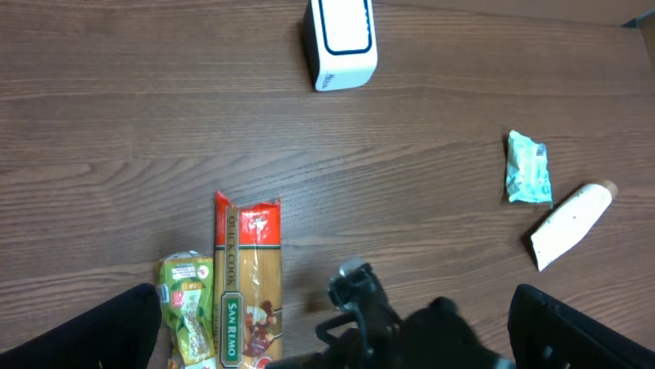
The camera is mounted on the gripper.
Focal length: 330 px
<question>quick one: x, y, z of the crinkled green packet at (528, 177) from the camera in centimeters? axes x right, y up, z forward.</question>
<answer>34.0, 1.3, 56.3</answer>
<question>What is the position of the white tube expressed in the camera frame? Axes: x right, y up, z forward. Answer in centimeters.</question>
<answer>42.1, -5.4, 56.5</answer>
